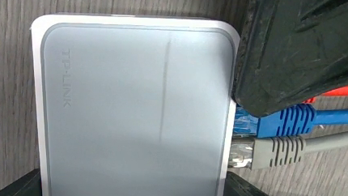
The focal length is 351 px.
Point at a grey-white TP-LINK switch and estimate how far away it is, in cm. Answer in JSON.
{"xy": [131, 149], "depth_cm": 12.5}
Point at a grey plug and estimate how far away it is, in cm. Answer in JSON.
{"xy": [274, 152], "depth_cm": 13.6}
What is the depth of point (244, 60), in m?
0.10
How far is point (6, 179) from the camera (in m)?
0.15
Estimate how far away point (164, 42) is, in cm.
11.3
